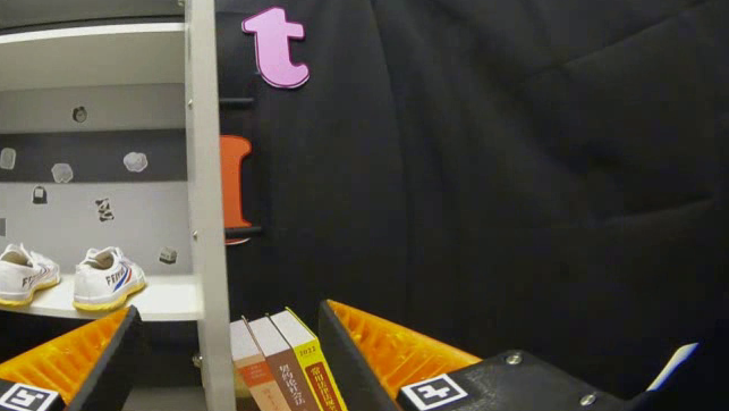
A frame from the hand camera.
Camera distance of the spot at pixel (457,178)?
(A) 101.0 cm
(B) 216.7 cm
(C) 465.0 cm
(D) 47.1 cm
(A) 101.0 cm
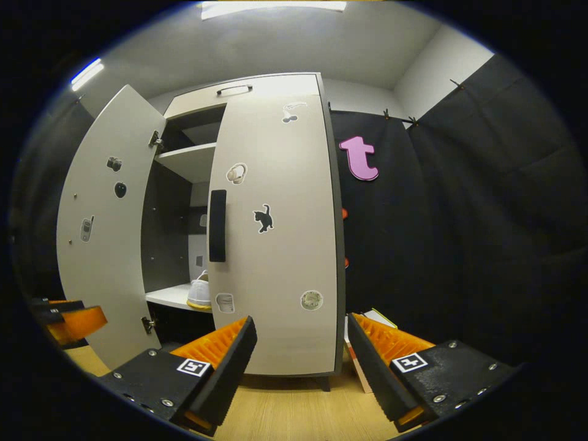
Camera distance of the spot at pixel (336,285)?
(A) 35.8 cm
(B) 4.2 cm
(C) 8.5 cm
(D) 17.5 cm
(A) 35.8 cm
